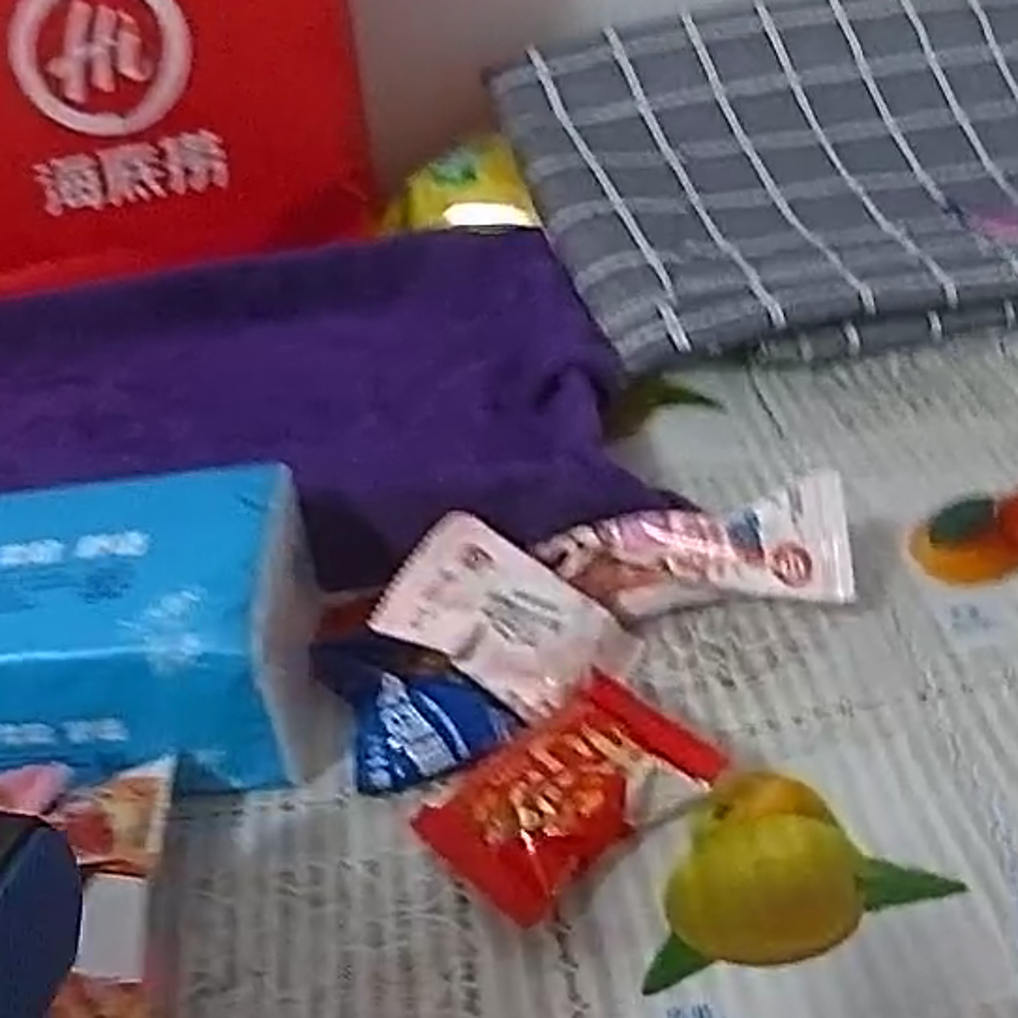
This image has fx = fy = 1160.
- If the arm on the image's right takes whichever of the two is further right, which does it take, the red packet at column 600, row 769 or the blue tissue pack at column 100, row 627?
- the red packet
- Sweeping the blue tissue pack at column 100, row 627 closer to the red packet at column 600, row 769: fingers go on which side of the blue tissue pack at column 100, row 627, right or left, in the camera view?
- left
